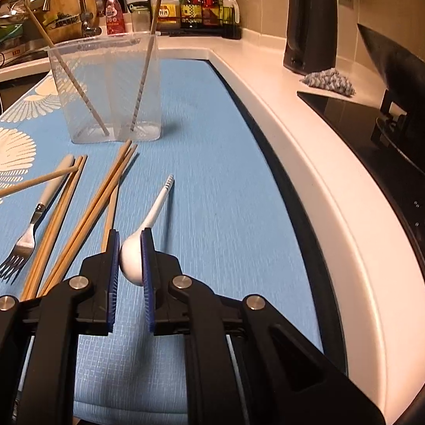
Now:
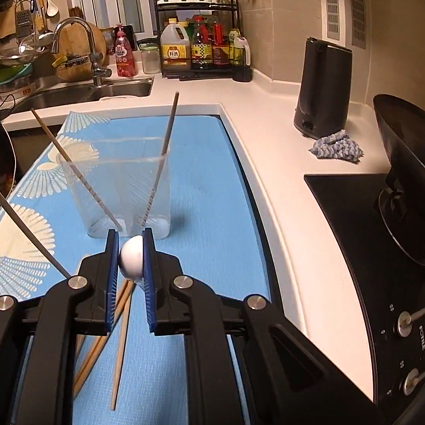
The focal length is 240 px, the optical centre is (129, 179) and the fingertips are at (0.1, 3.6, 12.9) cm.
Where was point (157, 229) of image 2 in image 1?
[148, 134]
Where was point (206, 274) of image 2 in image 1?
[205, 167]
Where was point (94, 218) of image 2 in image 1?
[80, 129]
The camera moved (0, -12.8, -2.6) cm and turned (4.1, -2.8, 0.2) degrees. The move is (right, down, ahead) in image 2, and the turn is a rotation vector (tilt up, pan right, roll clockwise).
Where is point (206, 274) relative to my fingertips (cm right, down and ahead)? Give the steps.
Match in image 1: (205, 167)
Lens distortion: too large to triangulate
Depth by eye: about 30.7 cm
Right of the camera: about 10.9 cm
Down from the camera: about 13.4 cm
Offset = (right, down, depth) - fingertips = (10.9, 13.4, 30.7) - (0.1, 3.6, 12.9) = (10.8, 9.8, 17.8) cm
Between the fingers? no
